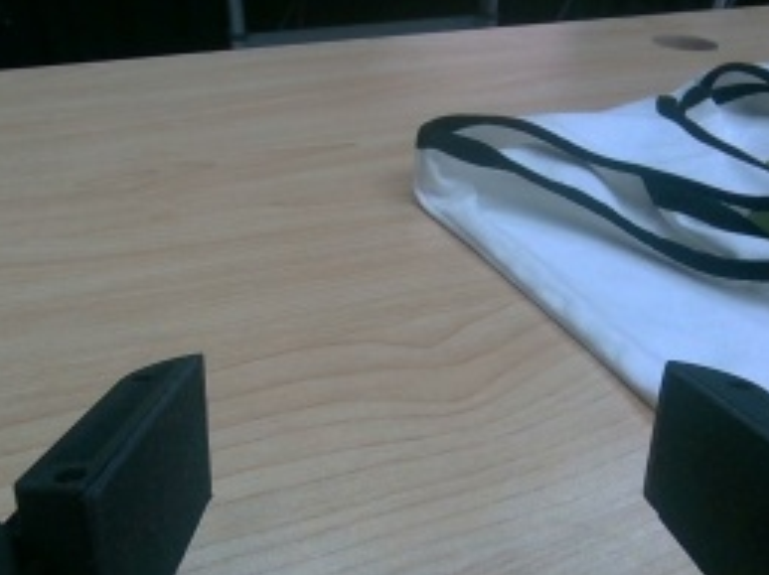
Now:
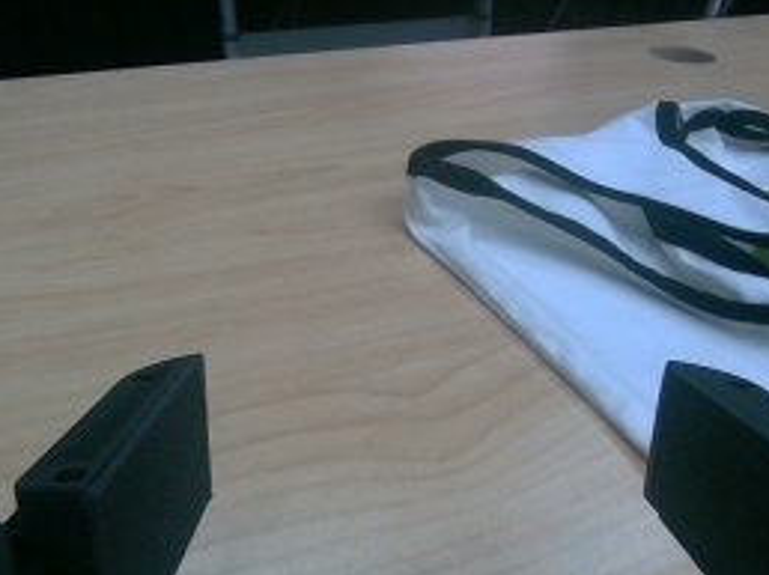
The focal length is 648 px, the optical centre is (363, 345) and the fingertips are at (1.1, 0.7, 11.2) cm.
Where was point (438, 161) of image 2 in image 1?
[448, 134]
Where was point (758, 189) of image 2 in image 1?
[755, 159]
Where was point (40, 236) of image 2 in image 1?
[67, 207]
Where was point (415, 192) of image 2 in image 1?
[424, 164]
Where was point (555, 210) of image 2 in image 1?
[559, 179]
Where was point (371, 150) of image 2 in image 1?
[381, 130]
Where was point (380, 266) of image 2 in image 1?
[391, 233]
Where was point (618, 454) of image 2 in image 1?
[619, 396]
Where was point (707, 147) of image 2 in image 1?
[707, 121]
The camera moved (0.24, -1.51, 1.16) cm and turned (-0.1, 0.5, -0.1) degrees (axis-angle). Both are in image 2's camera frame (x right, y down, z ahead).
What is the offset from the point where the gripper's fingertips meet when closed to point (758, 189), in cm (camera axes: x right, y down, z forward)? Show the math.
Match in image 1: (755, 159)
Lens distortion: small
With the camera's turn undone = (755, 159) rotated by (0.1, -0.5, 0.1) degrees = (748, 159)
Shift in y = 159 - 189 = -30 px
Pixels from centre = 159 - 345 = -186 px
Depth = (focal length * move down - pixels from centre * move ahead) / shift = (648 * (-1.51) - (-186) * 1.16) / (-30) = (-978.48 - (-215.76)) / (-30) = -762.72 / (-30) = 25.4 cm
Right of the camera = (x - centre x) * depth / focal length = (758 - 363) * 25.4 / 648 = 15.5 cm
Down from the camera = (y - centre y) * depth / focal length = (189 - 345) * 25.4 / 648 = -6.1 cm
From the fingertips = (right, down, depth) - fingertips = (15.5, -6.1, 25.4) - (1.1, 0.7, 11.2) = (14.4, -6.8, 14.2) cm
Would the fingertips close on that exact spot? no
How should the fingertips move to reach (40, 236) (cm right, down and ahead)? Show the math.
Match in image 1: (67, 207)
Lens distortion: small
With the camera's turn undone = (67, 207) rotated by (0.1, -0.5, 0.1) degrees = (60, 205)
Shift in y = 205 - 236 = -31 px
Pixels from centre = 205 - 345 = -140 px
Depth = (focal length * move down - pixels from centre * move ahead) / shift = (648 * (-1.51) - (-140) * 1.16) / (-31) = (-978.48 - (-162.4)) / (-31) = -816.08 / (-31) = 26.3 cm
Right of the camera = (x - centre x) * depth / focal length = (40 - 363) * 26.3 / 648 = -13.1 cm
Down from the camera = (y - centre y) * depth / focal length = (236 - 345) * 26.3 / 648 = -4.4 cm
From the fingertips = (right, down, depth) - fingertips = (-13.1, -4.4, 26.3) - (1.1, 0.7, 11.2) = (-14.2, -5.1, 15.1) cm
Would the fingertips close on that exact spot? no
